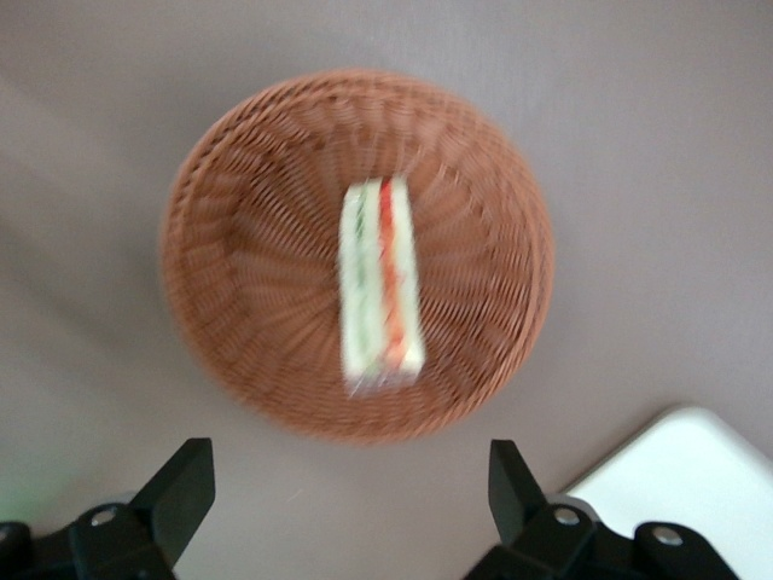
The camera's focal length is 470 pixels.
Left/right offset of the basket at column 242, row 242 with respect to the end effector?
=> The left-right offset of the basket at column 242, row 242 with respect to the end effector is 10.9 cm left.
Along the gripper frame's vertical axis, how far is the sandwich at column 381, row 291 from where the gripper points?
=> The up/down move of the end effector in its own frame that lines it up with the sandwich at column 381, row 291 is 3.0 cm up.
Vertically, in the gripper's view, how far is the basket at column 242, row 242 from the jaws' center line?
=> According to the wrist camera, the basket at column 242, row 242 sits relative to the claw's center line at 5.9 cm up.
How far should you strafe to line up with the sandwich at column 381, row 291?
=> Lining my fingers up with the sandwich at column 381, row 291 takes a sideways move of 0.7 cm right.
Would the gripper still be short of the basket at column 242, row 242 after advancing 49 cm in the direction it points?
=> no
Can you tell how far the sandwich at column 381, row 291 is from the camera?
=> The distance between the lens and the sandwich at column 381, row 291 is 31.1 cm.
